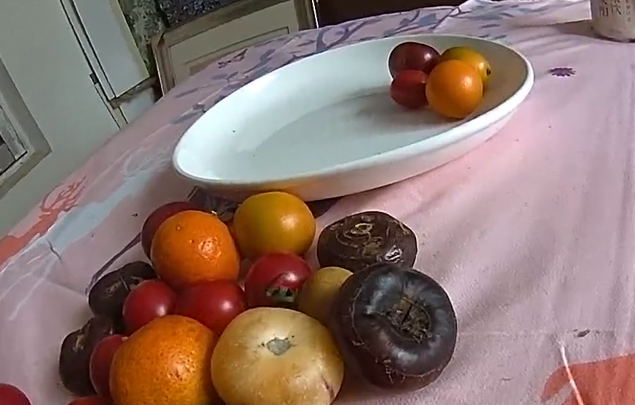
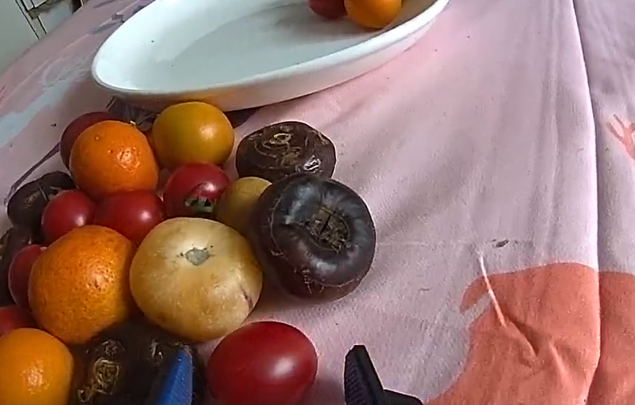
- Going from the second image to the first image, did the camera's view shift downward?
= no
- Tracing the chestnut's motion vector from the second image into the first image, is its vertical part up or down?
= down
